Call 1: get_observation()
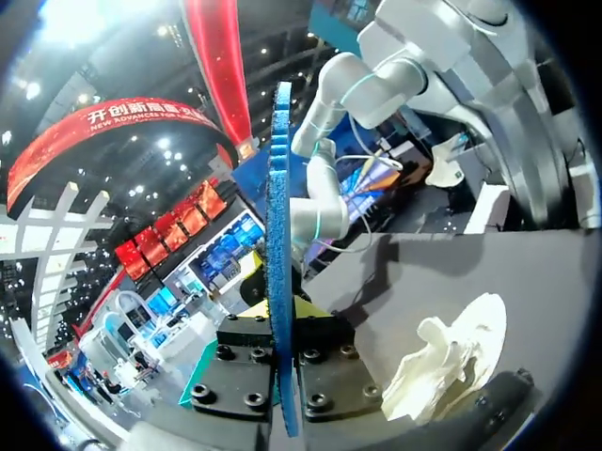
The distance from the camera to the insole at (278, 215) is 72 millimetres.
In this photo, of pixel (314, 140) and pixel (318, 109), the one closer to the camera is pixel (318, 109).
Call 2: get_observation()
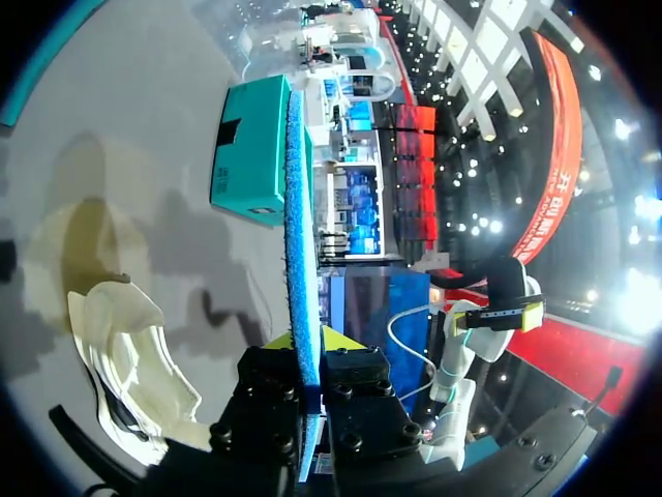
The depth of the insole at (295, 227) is 69 millimetres.
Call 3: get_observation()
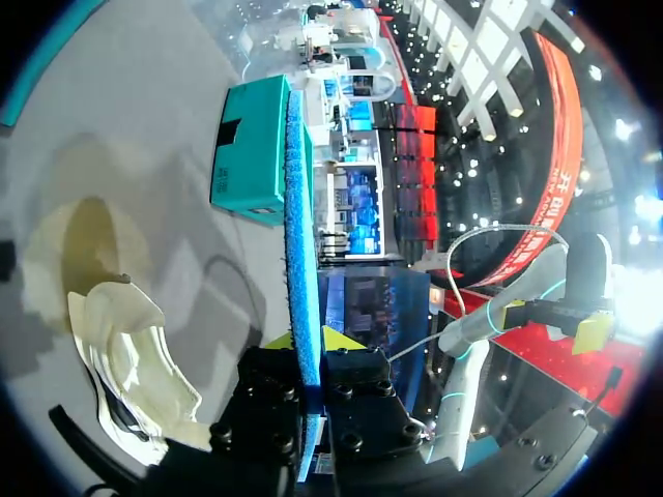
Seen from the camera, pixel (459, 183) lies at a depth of 5559 millimetres.
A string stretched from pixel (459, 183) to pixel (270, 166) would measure 6913 millimetres.
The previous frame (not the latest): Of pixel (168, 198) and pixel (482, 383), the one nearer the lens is pixel (168, 198).
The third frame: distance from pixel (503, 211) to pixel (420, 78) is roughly 5542 millimetres
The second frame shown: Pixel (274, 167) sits 361 millimetres from the camera.
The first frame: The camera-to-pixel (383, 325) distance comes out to 399 millimetres.
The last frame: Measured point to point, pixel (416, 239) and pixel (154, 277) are 6950 millimetres apart.
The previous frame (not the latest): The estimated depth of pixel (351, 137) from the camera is 6535 millimetres.
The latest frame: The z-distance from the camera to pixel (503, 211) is 3912 millimetres.
